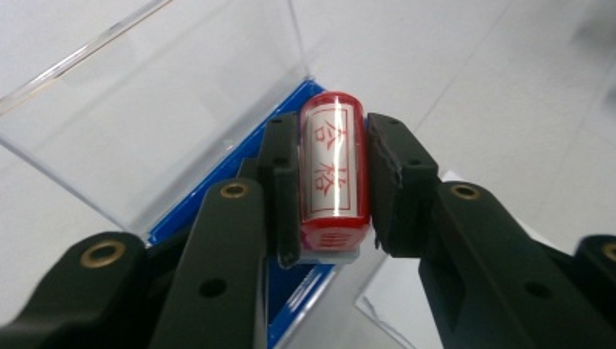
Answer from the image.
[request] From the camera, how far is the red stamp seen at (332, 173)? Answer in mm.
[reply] 100 millimeters
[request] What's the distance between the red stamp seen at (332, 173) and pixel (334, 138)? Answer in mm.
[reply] 11 millimeters
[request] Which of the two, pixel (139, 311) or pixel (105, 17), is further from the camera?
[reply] pixel (105, 17)
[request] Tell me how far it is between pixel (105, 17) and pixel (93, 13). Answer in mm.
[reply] 10 millimeters
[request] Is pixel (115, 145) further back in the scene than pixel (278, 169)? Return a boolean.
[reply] true
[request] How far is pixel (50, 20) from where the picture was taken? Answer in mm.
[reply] 233 millimeters
